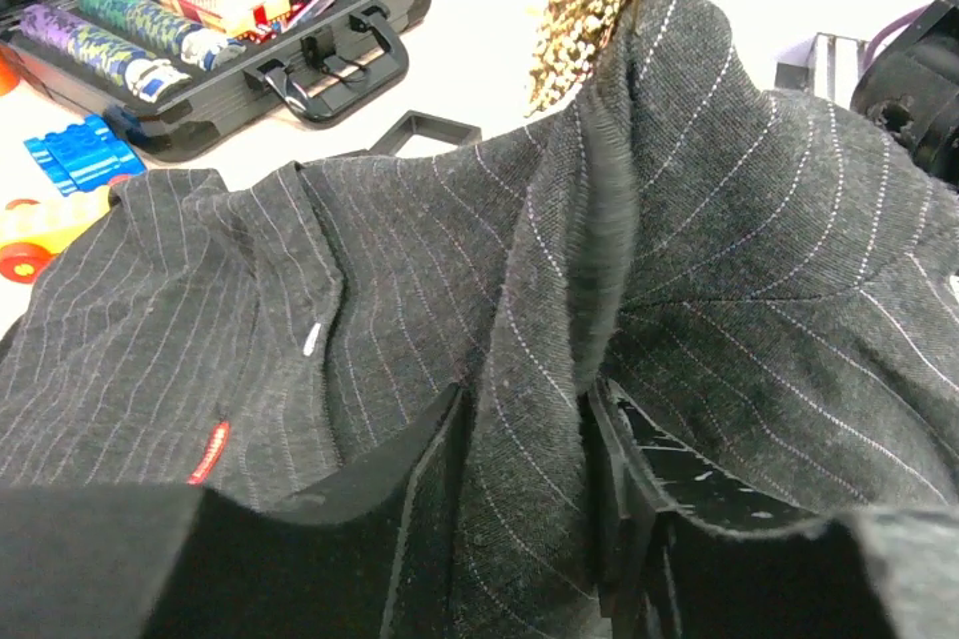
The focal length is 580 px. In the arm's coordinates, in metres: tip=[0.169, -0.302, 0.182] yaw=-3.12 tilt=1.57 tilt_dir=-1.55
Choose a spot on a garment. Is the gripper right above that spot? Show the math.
Garment: at (806, 320)
Going straight down, the gripper lands at: (531, 394)
Gap right in the image ≈ 0.055 m
Gap up in the image ≈ -0.006 m (measured in the arm's xy plane; from this camera angle, the point appears above the landing spot)
Image right, in the arm's axes = (cos(yaw), sin(yaw)) = (cos(-3.12), sin(-3.12)) = (-1.000, -0.022)
Image up, in the arm's axes = (-sin(yaw), cos(yaw)) = (0.022, -1.000)
Move = gap right · image right + gap up · image up = 0.055 · (-1.000, -0.022) + (-0.006) · (0.022, -1.000) = (-0.055, 0.005) m
New position = tip + move = (0.169, -0.302) + (-0.055, 0.005) = (0.114, -0.297) m
Length of the move = √((-0.055)² + 0.005²) = 0.055 m
Lined up (within 0.02 m)? 0.055 ≥ 0.02, so no
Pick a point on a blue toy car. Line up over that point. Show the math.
Blue toy car: at (80, 153)
Going straight down, the gripper lands at: (531, 394)
Gap right in the image ≈ -0.328 m
Gap up in the image ≈ 0.277 m
Image right, in the arm's axes = (cos(yaw), sin(yaw)) = (cos(-3.12), sin(-3.12)) = (-1.000, -0.022)
Image up, in the arm's axes = (-sin(yaw), cos(yaw)) = (0.022, -1.000)
Move = gap right · image right + gap up · image up = -0.328 · (-1.000, -0.022) + 0.277 · (0.022, -1.000) = (0.334, -0.270) m
New position = tip + move = (0.169, -0.302) + (0.334, -0.270) = (0.503, -0.572) m
Length of the move = √(0.334² + (-0.270)²) = 0.429 m
Lined up before the move (within 0.02 m)? 0.429 ≥ 0.02, so no
